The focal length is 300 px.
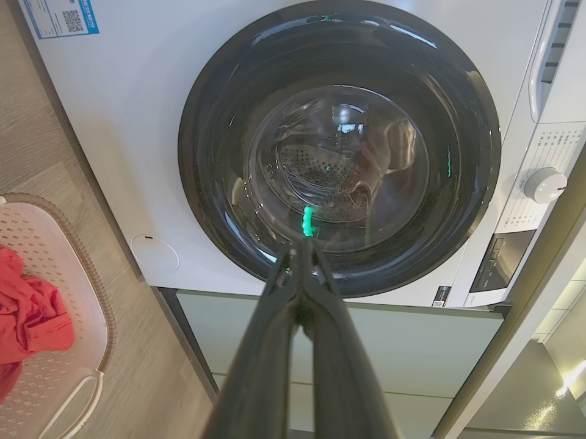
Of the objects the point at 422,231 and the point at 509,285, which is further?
the point at 509,285

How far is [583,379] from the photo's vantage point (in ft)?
3.820

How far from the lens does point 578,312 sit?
117.8 centimetres

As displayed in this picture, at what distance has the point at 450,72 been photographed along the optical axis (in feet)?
1.077

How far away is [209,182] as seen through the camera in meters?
0.487

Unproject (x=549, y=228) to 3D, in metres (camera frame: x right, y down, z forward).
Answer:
(0.442, 0.017, 0.483)

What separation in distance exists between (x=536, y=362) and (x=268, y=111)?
5.452ft

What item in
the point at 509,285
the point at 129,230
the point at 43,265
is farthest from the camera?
the point at 129,230

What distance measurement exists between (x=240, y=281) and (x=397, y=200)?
1.245ft

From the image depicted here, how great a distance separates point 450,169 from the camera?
1.341ft

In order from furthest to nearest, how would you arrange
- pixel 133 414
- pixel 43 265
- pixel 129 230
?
1. pixel 133 414
2. pixel 129 230
3. pixel 43 265

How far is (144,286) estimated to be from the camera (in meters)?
0.779

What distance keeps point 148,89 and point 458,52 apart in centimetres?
42.2

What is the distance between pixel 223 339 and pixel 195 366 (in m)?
0.301

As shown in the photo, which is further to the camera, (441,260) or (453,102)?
(441,260)

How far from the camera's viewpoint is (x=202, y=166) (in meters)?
0.470

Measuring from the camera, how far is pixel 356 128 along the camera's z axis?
44.4 cm

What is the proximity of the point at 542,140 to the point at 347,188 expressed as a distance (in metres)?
0.284

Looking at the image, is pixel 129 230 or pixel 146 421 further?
pixel 146 421

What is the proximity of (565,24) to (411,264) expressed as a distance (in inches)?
14.87

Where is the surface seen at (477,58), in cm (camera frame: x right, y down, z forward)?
(22.2, -19.4, 33.7)

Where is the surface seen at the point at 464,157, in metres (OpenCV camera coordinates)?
(0.231, -0.084, 0.388)

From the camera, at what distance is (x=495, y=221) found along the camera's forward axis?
465mm
